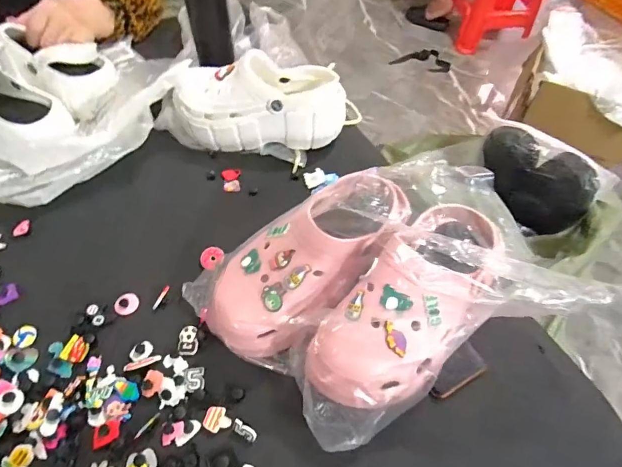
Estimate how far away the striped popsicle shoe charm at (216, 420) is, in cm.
40.1
